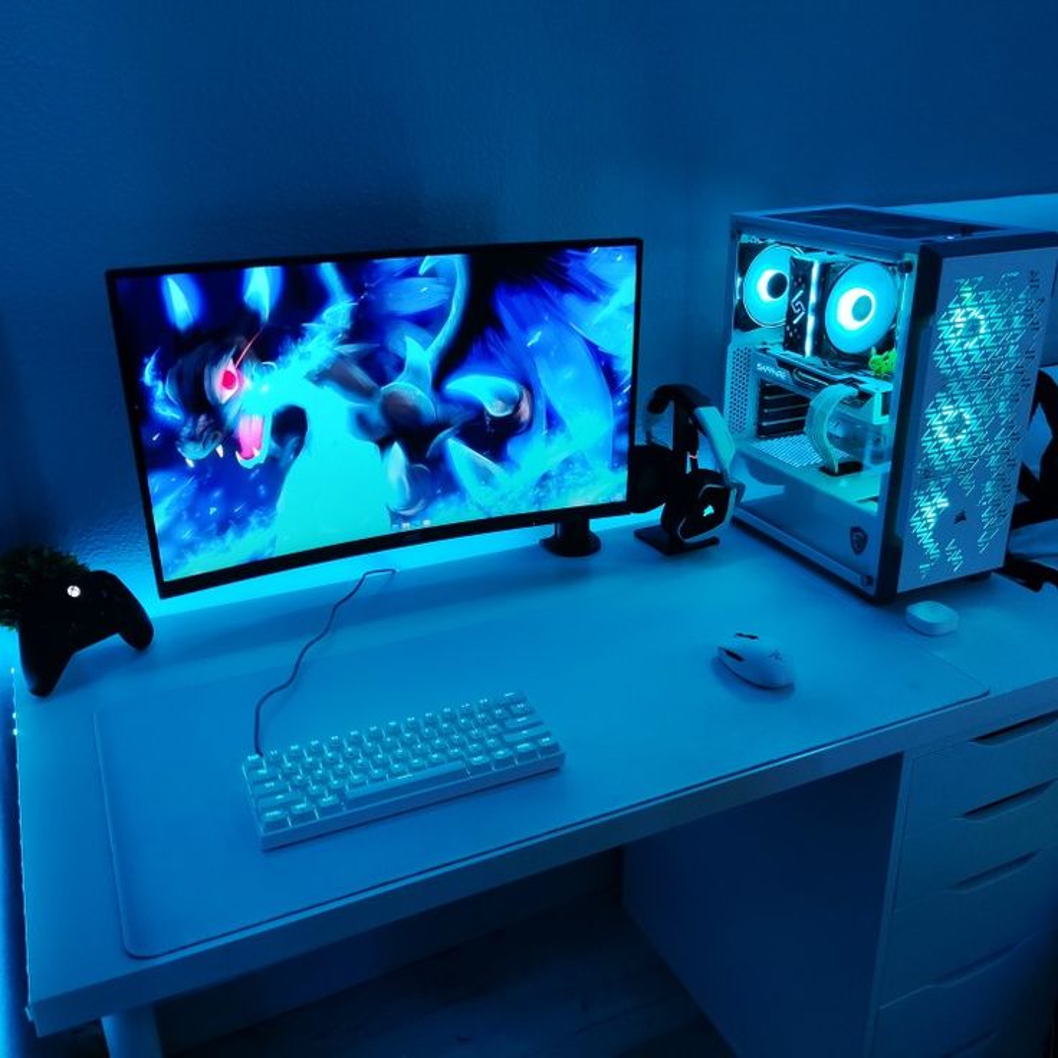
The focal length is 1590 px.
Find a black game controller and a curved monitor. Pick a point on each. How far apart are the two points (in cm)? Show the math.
Black game controller: pixel (76, 624), depth: about 169.9 cm
Curved monitor: pixel (374, 398), depth: about 172.9 cm
Gap in the image plane: about 39.7 cm
Depth gap = 172.9 - 169.9 = 3.0 cm
Distance = sqrt(gap in the image plane^2 + depth gap^2) = sqrt(39.7^2 + 3.0^2) = 39.8 cm
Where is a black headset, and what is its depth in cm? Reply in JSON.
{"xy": [682, 467], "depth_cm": 196.8}
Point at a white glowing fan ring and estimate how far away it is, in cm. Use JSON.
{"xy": [861, 308], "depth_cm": 183.3}
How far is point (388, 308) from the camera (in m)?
1.70
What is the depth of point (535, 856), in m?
1.46
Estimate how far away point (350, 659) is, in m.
1.72
